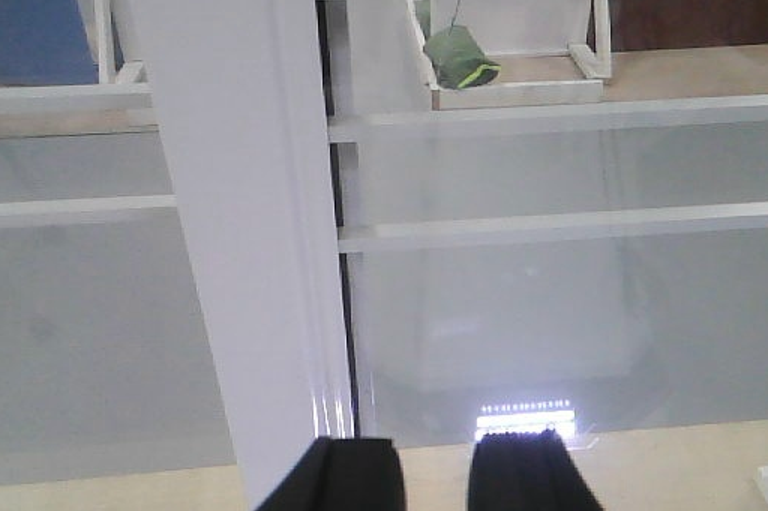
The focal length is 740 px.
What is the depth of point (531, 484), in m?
0.094
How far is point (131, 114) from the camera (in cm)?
37.9
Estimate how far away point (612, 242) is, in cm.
43.4
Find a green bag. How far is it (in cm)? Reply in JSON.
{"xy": [461, 65], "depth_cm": 35.8}
